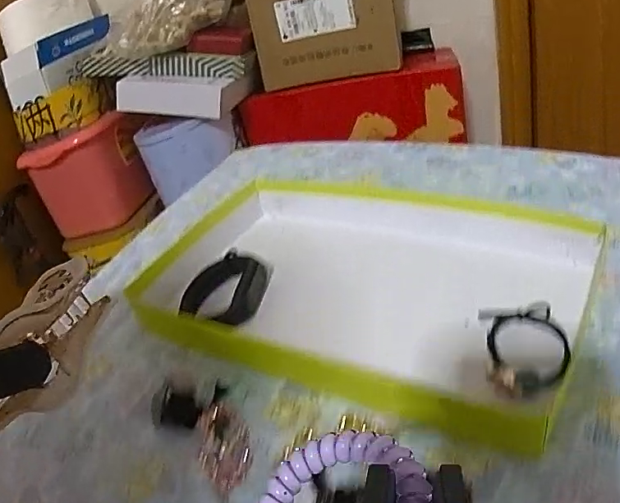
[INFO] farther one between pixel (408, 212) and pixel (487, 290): Pixel (408, 212)
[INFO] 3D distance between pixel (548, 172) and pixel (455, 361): 22.8 centimetres
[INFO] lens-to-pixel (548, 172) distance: 38.9 centimetres
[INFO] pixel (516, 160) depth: 41.7 centimetres
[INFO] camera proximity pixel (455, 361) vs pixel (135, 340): Pixel (455, 361)
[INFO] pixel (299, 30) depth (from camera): 82.2 centimetres
